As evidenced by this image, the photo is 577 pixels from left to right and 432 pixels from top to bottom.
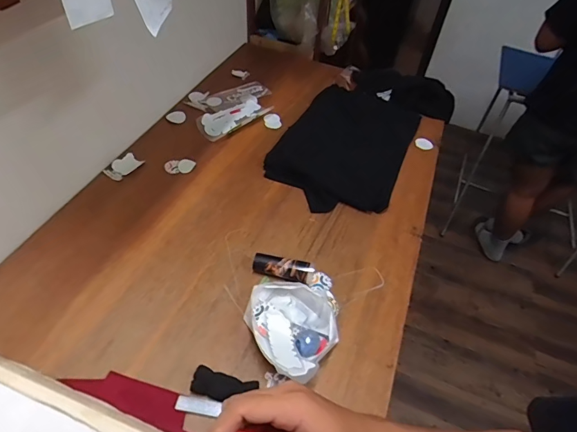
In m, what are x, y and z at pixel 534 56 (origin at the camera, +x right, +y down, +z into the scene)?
(0.995, -0.644, 1.558)

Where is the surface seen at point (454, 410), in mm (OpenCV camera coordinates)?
(659, 775, 1535)

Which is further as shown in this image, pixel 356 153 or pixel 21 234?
pixel 356 153

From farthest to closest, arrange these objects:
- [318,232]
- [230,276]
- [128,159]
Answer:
[128,159] > [318,232] > [230,276]

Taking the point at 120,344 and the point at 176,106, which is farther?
the point at 176,106

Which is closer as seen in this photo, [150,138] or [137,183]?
[137,183]

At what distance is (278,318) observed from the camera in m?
0.839

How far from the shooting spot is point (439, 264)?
197.8 centimetres

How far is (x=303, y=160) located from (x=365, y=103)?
40.4cm

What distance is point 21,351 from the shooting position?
776 mm

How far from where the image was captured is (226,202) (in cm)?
107.9

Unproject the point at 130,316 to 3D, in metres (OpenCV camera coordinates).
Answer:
(-0.339, 0.217, 0.842)

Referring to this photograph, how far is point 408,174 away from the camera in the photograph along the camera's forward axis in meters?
1.216

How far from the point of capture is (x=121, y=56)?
112.2cm

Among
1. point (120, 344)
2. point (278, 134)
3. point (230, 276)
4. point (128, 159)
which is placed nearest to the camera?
point (120, 344)

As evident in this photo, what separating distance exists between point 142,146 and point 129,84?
0.184 metres

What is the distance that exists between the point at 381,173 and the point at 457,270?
106.2cm

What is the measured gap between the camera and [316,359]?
0.763 meters

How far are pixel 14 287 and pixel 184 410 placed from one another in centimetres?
48.6

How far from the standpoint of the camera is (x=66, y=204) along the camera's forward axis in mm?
1051

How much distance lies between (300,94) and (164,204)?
719mm

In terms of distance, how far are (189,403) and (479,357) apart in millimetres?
1402

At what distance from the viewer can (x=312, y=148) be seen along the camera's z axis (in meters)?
1.176
